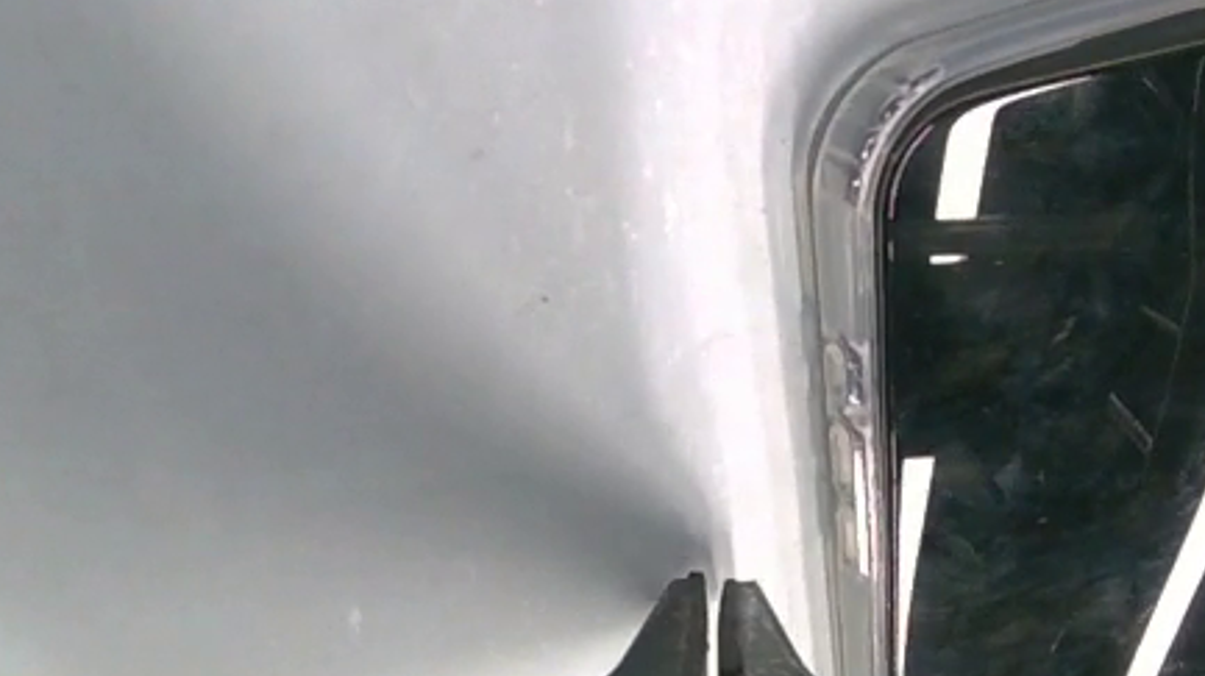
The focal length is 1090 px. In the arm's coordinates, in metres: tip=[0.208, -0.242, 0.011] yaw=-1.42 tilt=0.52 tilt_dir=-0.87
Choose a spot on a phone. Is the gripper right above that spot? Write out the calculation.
Phone: at (1097, 223)
Spot straight below the gripper: (691, 580)
Offset right in the picture ≈ 0.048 m
Offset up in the picture ≈ 0.050 m
Picture right, in the arm's axes = (cos(yaw), sin(yaw)) = (cos(-1.42), sin(-1.42)) = (0.150, -0.989)
Picture up, in the arm's axes = (-sin(yaw), cos(yaw)) = (0.989, 0.150)
Move = offset right * picture right + offset up * picture up = 0.048 * (0.150, -0.989) + 0.050 * (0.989, 0.150) = (0.057, -0.040) m
New position = tip + move = (0.208, -0.242) + (0.057, -0.040) = (0.265, -0.282) m
Length of the move = sqrt(0.057^2 + (-0.040)^2) = 0.070 m
Lined up (within 0.02 m)? 0.070 >= 0.02, so no
